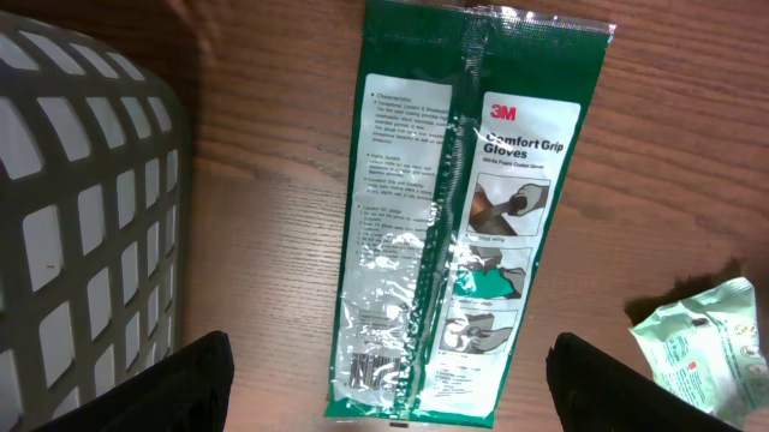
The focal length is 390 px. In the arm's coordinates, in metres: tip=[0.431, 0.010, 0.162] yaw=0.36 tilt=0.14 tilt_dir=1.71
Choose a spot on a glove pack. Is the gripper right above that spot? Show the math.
Glove pack: pixel (468, 216)
Spot straight below the gripper: (376, 190)
Offset right in the picture ≈ 0.058 m
Offset up in the picture ≈ -0.016 m
Picture right, in the arm's axes = (cos(yaw), sin(yaw)) = (cos(0.36), sin(0.36)) = (0.936, 0.352)
Picture up, in the arm's axes = (-sin(yaw), cos(yaw)) = (-0.352, 0.936)
Move = offset right · picture right + offset up · picture up = 0.058 · (0.936, 0.352) + (-0.016) · (-0.352, 0.936) = (0.060, 0.005) m
New position = tip + move = (0.431, 0.010) + (0.060, 0.005) = (0.491, 0.015) m
Length of the move = √(0.060² + 0.005²) = 0.060 m
Lined up (within 0.02 m)? 0.060 ≥ 0.02, so no
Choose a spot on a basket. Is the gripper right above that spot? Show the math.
Basket: pixel (83, 216)
Spot straight below the gripper: (376, 190)
Offset right in the picture ≈ -0.099 m
Offset up in the picture ≈ 0.020 m (as if seen from straight overhead; perspective puts the point's pixel below the landing spot)
Picture right, in the arm's axes = (cos(yaw), sin(yaw)) = (cos(0.36), sin(0.36)) = (0.936, 0.352)
Picture up, in the arm's axes = (-sin(yaw), cos(yaw)) = (-0.352, 0.936)
Move = offset right · picture right + offset up · picture up = -0.099 · (0.936, 0.352) + 0.020 · (-0.352, 0.936) = (-0.100, -0.016) m
New position = tip + move = (0.431, 0.010) + (-0.100, -0.016) = (0.331, -0.006) m
Length of the move = √((-0.100)² + (-0.016)²) = 0.101 m
Lined up (within 0.02 m)? 0.101 ≥ 0.02, so no
